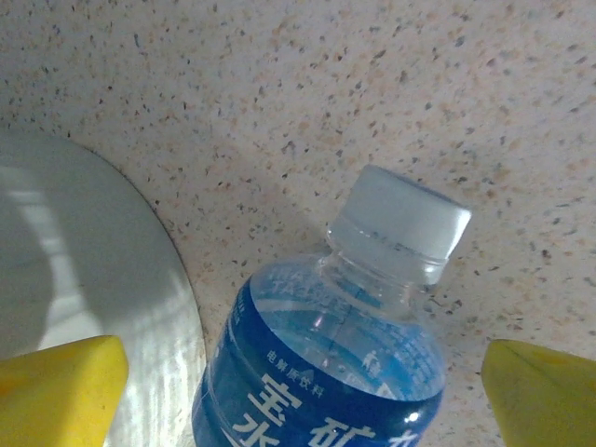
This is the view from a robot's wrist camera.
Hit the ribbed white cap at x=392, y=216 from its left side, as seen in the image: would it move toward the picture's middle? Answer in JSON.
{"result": "no"}
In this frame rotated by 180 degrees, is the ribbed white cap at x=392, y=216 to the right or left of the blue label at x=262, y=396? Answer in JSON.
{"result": "left"}
